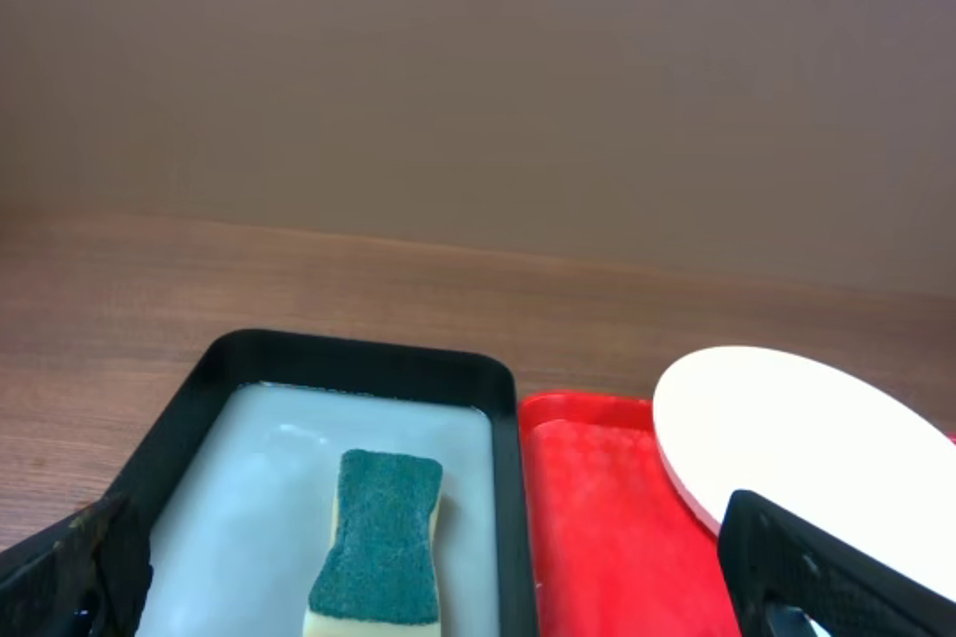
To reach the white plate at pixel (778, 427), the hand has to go right.
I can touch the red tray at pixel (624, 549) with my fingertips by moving 9.9 centimetres right, 16.6 centimetres down and 14.5 centimetres forward.
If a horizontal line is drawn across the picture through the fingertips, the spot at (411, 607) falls below it.
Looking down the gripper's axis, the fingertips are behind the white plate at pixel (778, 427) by 23.7 centimetres.
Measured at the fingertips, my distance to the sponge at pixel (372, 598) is 15.9 centimetres.
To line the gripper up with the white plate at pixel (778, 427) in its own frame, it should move 22.6 centimetres right and 15.7 centimetres down.
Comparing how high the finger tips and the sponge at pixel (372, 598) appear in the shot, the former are higher.
